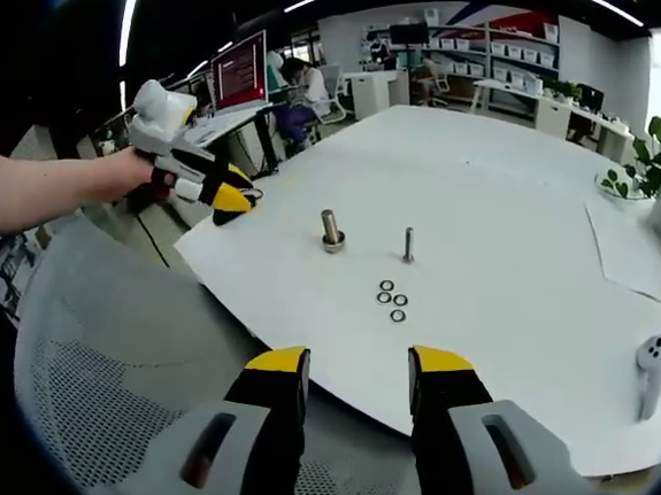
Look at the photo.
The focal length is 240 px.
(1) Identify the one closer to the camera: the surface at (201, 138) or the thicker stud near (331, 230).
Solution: The thicker stud near (331, 230)
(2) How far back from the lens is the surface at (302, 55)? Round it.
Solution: 450 centimetres
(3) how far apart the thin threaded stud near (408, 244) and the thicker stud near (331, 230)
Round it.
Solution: 11 centimetres
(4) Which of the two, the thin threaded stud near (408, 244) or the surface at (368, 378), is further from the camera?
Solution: The thin threaded stud near (408, 244)
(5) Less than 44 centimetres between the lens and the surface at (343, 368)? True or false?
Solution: True
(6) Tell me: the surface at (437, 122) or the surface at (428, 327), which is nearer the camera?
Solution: The surface at (428, 327)
